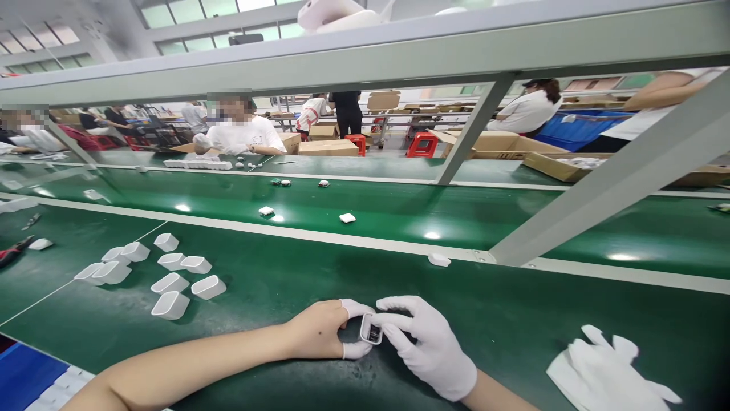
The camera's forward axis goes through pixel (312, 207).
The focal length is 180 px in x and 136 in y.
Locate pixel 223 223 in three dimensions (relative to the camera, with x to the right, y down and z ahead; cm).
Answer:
(-27.0, 6.6, 55.2)

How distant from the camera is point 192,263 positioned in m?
0.376

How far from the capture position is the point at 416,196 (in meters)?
0.641

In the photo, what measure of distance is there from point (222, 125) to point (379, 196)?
111.1cm

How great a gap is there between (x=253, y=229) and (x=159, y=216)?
357 millimetres

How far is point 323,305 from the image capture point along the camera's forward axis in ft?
0.888

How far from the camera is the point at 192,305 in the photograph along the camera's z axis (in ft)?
1.097

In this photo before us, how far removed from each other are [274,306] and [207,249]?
258mm

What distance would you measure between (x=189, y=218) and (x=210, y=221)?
3.28 inches

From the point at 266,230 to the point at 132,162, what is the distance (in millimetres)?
1965

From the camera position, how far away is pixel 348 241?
1.474ft

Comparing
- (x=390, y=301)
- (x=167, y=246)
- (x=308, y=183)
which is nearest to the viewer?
(x=390, y=301)

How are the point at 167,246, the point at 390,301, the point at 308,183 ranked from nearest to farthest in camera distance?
1. the point at 390,301
2. the point at 167,246
3. the point at 308,183

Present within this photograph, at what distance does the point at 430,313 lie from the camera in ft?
0.789

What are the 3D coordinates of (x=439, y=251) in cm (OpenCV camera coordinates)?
(29.3, 13.5, 41.7)

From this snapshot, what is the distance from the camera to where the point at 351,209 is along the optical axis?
584 mm

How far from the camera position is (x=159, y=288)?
32.7 cm

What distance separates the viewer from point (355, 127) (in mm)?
2863

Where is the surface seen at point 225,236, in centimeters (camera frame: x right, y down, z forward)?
(-23.8, 10.8, 49.9)

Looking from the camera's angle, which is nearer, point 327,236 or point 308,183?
point 327,236

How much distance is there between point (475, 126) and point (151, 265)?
3.296 ft

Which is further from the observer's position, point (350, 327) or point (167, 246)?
point (167, 246)
